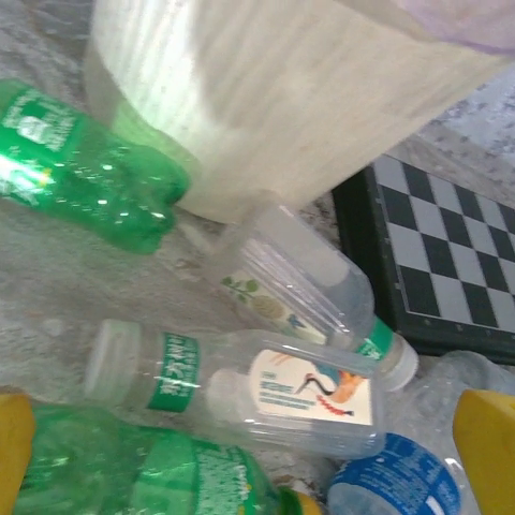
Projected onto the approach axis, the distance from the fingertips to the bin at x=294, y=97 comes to 146 millimeters.
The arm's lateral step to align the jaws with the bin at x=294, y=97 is 25 millimeters to the right.
